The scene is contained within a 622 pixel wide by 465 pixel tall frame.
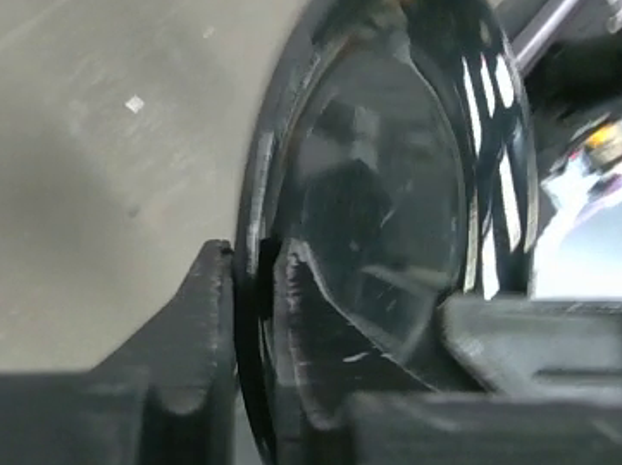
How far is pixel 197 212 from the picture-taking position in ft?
1.222

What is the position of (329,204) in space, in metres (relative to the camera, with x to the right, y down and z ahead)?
(0.005, -0.008, 0.179)

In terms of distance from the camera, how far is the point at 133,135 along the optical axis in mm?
348

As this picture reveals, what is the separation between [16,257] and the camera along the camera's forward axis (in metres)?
0.317

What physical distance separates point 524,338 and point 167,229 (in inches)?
8.03

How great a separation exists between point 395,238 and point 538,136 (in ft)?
1.169

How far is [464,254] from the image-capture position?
0.237 metres

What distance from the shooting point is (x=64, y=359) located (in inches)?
13.15

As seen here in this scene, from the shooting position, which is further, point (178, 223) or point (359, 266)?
point (178, 223)

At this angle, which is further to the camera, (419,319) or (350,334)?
(419,319)

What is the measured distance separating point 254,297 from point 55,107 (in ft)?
0.821

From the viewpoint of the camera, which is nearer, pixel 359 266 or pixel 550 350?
pixel 359 266

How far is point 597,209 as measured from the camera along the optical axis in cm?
57.8

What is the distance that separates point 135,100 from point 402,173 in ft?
0.632

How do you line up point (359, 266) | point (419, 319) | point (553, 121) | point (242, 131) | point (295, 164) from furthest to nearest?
point (553, 121) → point (242, 131) → point (419, 319) → point (359, 266) → point (295, 164)

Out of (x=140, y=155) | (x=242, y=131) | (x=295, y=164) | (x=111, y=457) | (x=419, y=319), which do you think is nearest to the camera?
(x=111, y=457)

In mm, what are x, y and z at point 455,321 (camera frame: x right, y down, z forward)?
(45, 27, 218)

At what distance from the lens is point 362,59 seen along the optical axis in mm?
182

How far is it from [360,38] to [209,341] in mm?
114

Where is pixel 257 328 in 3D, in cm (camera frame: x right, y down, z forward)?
(-0.9, 1.5, 11.1)

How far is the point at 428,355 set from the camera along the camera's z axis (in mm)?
218

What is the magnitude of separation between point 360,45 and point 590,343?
0.410 ft

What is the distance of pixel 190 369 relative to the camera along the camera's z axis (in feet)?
0.264
